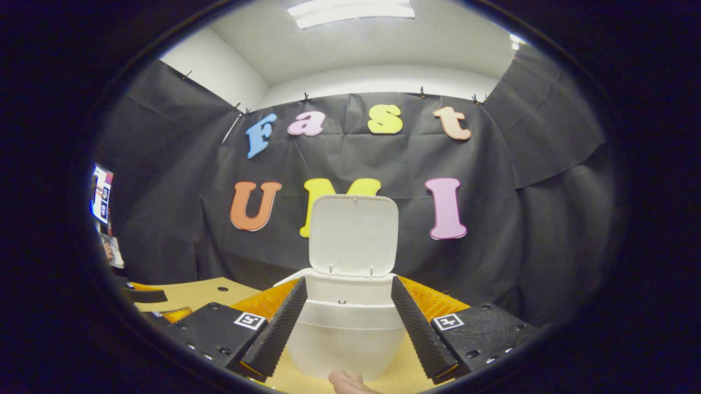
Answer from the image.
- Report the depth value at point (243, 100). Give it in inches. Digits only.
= 49.9
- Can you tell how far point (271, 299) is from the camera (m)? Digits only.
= 0.099
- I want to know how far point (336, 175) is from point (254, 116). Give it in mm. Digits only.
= 874
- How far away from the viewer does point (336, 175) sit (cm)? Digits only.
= 78.7
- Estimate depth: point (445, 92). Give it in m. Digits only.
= 1.082
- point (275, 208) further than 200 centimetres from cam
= nope
